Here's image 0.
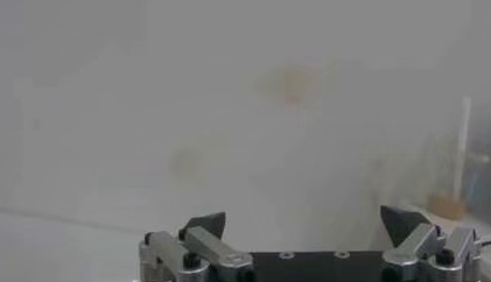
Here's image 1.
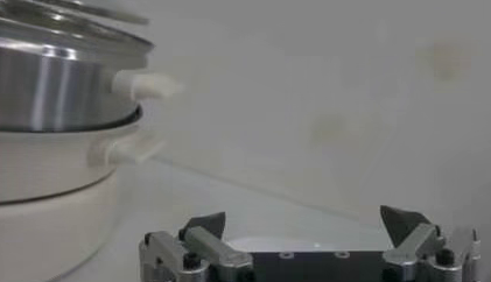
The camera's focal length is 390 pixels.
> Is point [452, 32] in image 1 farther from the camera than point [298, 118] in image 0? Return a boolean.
False
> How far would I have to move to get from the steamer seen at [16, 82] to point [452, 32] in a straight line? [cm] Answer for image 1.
62.1
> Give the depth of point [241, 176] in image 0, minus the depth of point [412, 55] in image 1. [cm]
10.1
